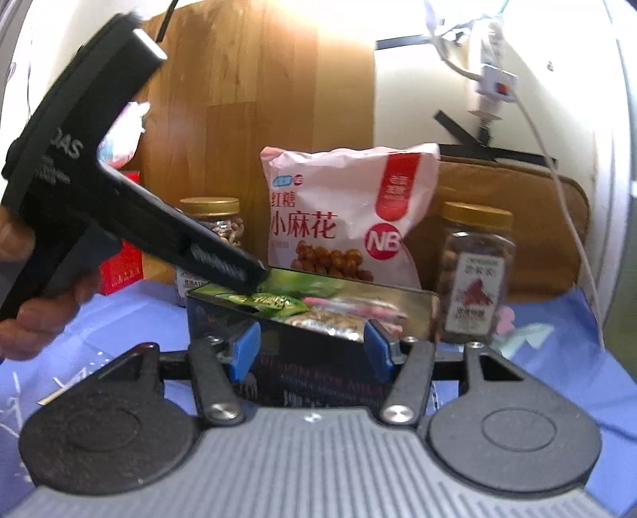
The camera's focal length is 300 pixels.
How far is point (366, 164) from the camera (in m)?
0.349
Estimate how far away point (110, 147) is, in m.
0.373
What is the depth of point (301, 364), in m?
0.198
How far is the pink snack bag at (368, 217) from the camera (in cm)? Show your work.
Physical size ≈ 19.7 cm
Edges: (271, 219), (423, 216)
Apparent size = √((423 − 271)² + (219 − 216)²) = 152 px
Depth = focal length × physical size ÷ apparent size = 300 × 19.7 ÷ 152 = 38.9 cm
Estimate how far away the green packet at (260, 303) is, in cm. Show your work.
Physical size ≈ 7.0 cm
Edges: (223, 299), (308, 310)
Apparent size = √((308 − 223)² + (310 − 299)²) = 86 px
Depth = focal length × physical size ÷ apparent size = 300 × 7.0 ÷ 86 = 24.4 cm
